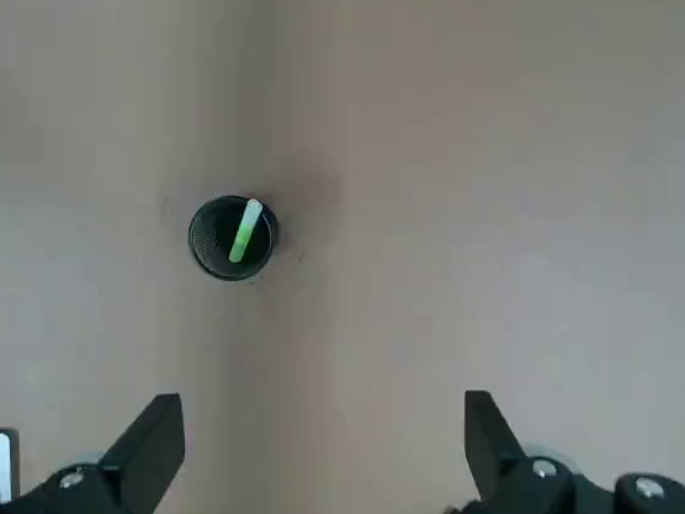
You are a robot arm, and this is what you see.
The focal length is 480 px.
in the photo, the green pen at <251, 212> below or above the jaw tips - above
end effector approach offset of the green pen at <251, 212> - 0.346 metres
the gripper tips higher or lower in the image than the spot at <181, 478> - higher
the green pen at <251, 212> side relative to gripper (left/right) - left
